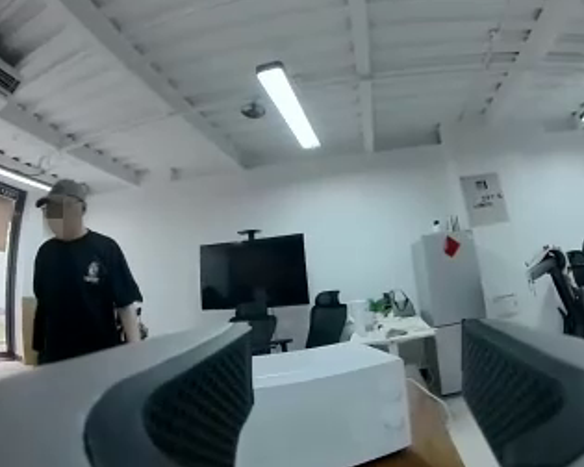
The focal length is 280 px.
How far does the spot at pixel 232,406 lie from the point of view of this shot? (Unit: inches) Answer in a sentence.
I'd estimate 3 inches.
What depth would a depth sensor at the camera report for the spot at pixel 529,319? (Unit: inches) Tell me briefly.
Close to 96 inches.
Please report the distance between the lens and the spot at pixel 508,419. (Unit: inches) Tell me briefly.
Roughly 2 inches.
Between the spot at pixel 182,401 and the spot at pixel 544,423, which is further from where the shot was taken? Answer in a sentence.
That would be the spot at pixel 182,401.
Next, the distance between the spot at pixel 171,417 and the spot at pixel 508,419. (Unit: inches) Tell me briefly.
About 3 inches, straight-line.
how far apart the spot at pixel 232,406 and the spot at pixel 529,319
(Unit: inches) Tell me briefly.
Best guess: 145 inches.
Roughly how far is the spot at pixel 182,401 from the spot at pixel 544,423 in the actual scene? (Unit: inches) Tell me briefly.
3 inches
